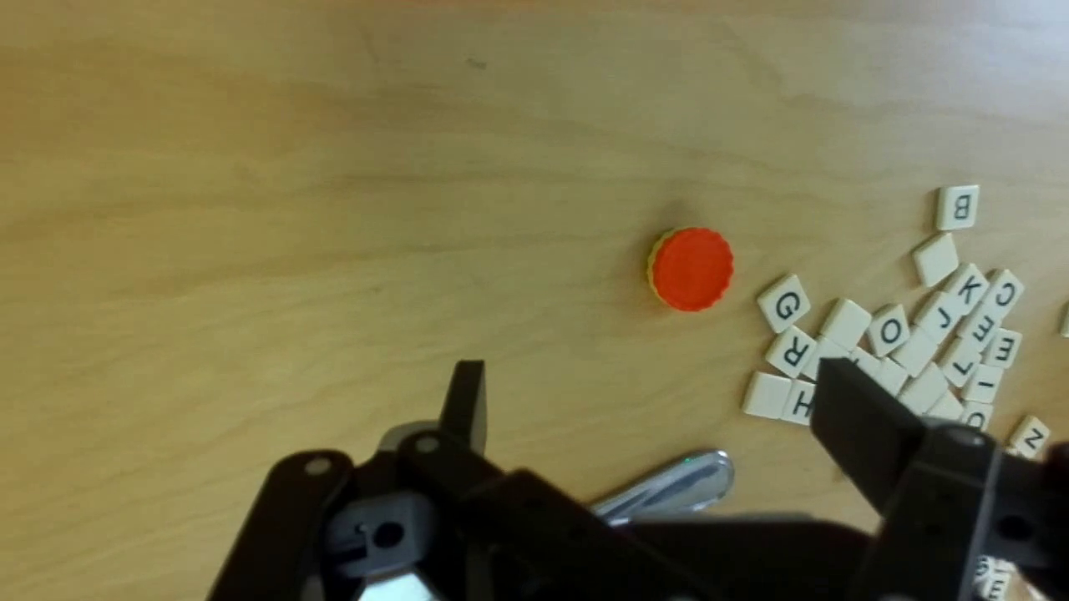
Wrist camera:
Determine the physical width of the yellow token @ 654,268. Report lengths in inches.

About 1.3 in

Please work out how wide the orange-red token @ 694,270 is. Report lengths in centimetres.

About 3.4 cm

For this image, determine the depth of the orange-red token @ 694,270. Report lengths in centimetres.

About 22.9 cm

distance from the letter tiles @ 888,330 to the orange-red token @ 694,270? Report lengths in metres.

About 0.112 m

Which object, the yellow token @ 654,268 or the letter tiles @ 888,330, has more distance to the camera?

The letter tiles

